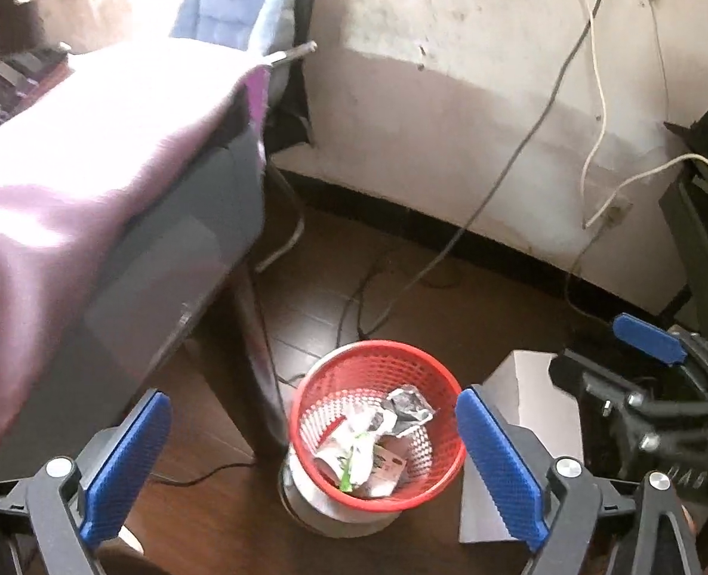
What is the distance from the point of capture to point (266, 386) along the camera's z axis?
45.1 centimetres

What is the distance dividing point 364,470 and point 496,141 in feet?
2.588

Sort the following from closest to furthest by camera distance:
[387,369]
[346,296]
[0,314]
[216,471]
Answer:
[0,314] < [387,369] < [216,471] < [346,296]

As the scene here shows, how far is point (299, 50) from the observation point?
0.608 metres

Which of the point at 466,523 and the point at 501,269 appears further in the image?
the point at 501,269

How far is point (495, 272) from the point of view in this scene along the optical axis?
1170 mm

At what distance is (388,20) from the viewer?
26.89 inches

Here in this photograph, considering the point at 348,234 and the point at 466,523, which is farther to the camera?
the point at 348,234

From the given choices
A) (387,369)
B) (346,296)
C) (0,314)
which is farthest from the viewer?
(346,296)

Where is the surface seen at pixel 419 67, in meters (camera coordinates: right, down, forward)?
(0.167, -0.520, 0.752)

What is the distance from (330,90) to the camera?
0.889m

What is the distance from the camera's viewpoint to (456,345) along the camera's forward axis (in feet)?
3.511

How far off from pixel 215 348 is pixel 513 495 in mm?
338

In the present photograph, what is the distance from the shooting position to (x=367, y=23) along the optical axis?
2.319 feet

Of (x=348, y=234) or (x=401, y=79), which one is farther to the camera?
(x=348, y=234)

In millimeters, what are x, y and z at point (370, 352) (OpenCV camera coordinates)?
(23, 88, 496)

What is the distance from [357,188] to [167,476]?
38.13 inches

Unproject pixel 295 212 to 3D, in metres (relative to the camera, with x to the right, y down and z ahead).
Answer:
(-0.205, -0.268, 1.274)

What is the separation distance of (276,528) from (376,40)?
3.806 feet

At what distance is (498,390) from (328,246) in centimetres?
77.6

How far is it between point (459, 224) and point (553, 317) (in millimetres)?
482

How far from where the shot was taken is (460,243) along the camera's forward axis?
112.6 centimetres

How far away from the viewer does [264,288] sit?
3.710 ft
